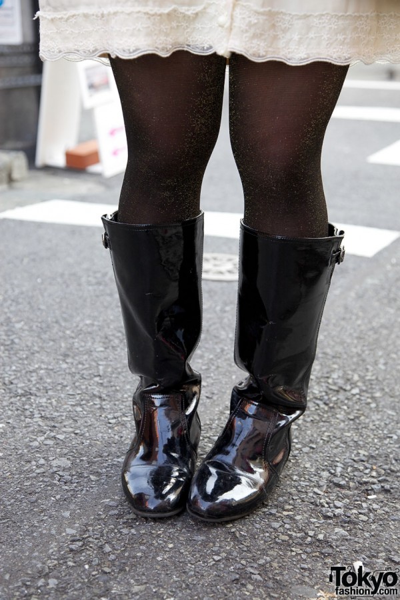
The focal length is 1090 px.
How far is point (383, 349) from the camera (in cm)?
192.5
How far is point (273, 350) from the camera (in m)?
1.371
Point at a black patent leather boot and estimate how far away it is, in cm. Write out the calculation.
Pixel: (161, 357)
Edge pixels: (156, 226), (164, 514)
Size in the image = √((164 - 156)² + (514 - 226)²) = 288 px
Actual size ≈ 37.0 cm
Distance from the camera = focal length × actual size / size in the image = 1090 × 37.0 / 288 = 140.0 cm
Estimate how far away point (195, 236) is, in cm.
139.3
